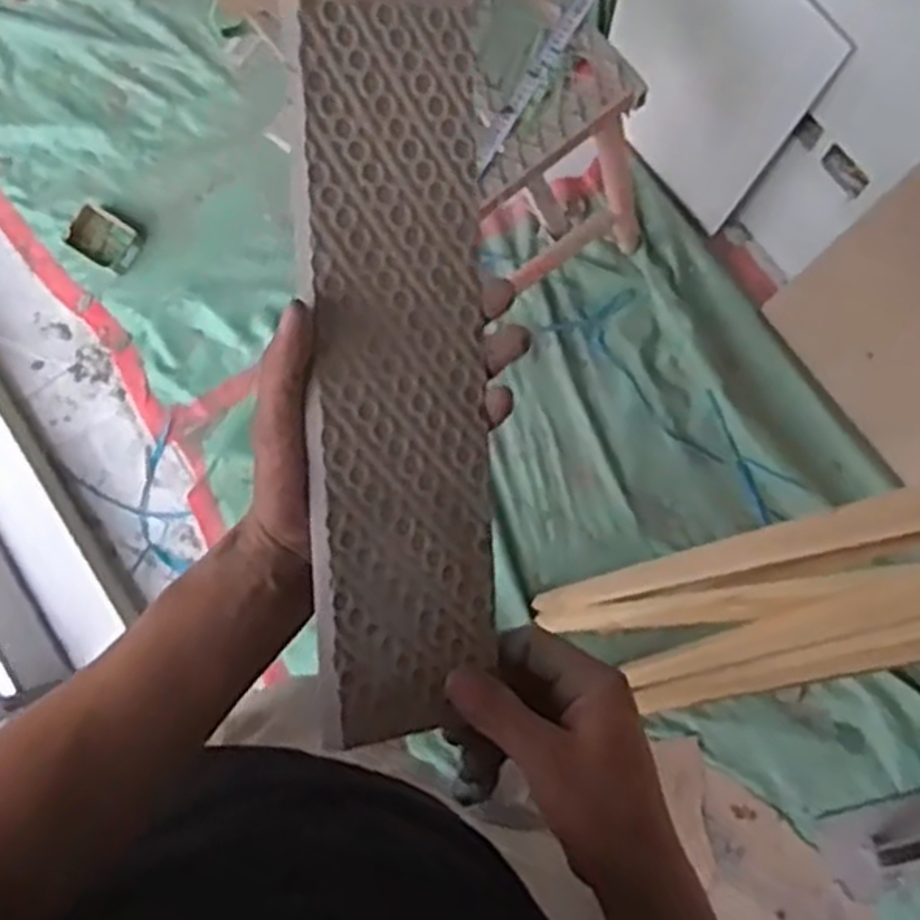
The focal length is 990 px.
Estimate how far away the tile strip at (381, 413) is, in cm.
53.3
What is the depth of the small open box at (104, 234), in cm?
179.1
